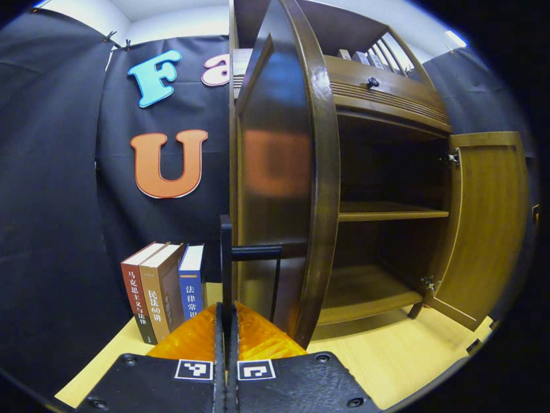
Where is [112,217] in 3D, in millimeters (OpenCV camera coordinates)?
(-553, 42, 575)

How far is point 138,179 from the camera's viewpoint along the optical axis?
565 millimetres

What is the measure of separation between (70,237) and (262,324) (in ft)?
2.318

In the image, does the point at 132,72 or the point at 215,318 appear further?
the point at 132,72

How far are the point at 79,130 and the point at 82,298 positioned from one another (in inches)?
26.40

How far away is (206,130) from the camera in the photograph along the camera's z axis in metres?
0.591

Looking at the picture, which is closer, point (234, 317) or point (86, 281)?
point (234, 317)

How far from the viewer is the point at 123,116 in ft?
1.747

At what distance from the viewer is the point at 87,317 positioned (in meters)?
0.427

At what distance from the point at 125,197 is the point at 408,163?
90.0cm

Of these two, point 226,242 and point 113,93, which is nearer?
point 226,242

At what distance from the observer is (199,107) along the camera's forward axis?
0.580 m

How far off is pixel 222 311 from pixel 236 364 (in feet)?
0.170

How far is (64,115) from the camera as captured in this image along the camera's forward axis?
1.177ft

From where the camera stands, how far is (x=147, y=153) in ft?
1.857

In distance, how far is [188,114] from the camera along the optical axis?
22.79 inches

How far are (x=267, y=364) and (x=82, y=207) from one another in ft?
2.461

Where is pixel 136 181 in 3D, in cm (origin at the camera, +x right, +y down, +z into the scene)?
(-43.3, -9.6, 56.5)

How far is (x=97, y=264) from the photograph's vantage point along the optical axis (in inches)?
20.72

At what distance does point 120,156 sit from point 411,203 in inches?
36.36

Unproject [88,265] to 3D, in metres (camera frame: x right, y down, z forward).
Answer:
(-0.620, 0.229, 0.486)
